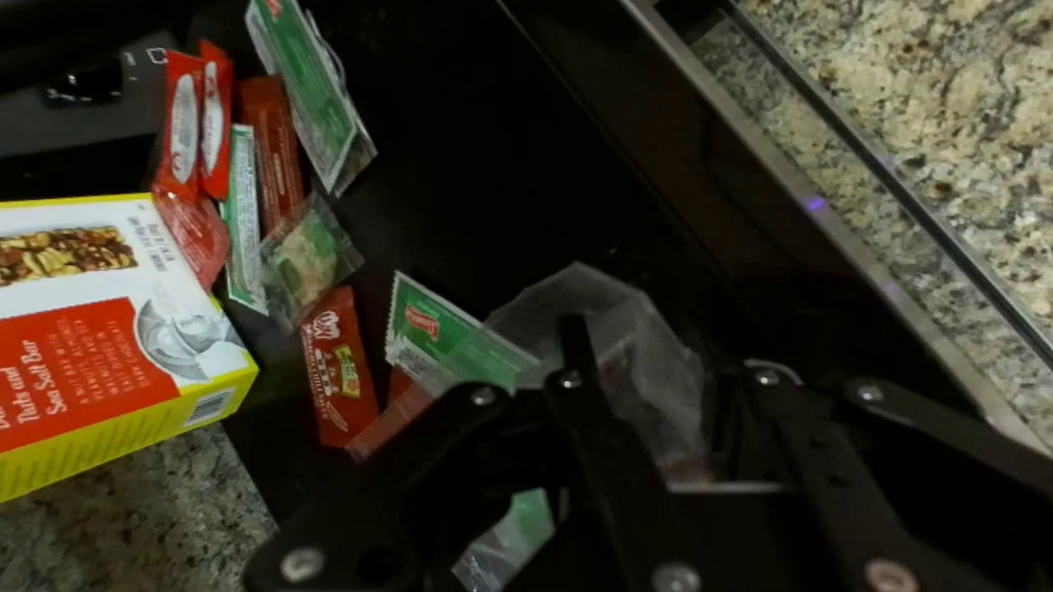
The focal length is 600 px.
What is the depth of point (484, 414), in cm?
11.3
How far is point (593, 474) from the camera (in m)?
0.091
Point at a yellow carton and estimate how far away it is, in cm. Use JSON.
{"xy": [90, 320], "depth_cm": 30.1}
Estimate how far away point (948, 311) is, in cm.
39.3
